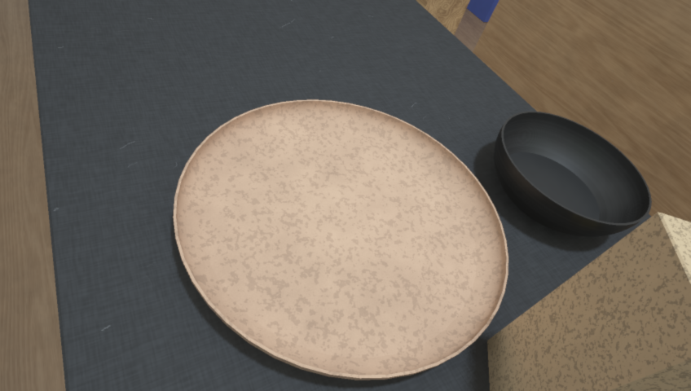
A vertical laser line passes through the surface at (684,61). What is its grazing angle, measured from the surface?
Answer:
around 0°
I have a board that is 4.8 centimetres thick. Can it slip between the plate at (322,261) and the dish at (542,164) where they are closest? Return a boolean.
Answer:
false
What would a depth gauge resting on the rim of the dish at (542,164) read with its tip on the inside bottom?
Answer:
around 4.1 centimetres
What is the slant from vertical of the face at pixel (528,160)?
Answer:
around 90°
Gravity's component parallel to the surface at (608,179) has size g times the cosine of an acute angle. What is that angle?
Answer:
around 29°
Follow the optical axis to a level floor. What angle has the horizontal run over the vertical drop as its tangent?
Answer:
around 43°
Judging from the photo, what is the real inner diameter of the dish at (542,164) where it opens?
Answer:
around 14.6 centimetres
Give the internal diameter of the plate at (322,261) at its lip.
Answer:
around 25.7 centimetres
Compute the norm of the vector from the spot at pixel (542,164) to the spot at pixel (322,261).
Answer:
around 28.5 centimetres
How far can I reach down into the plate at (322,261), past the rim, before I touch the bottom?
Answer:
around 1.8 centimetres
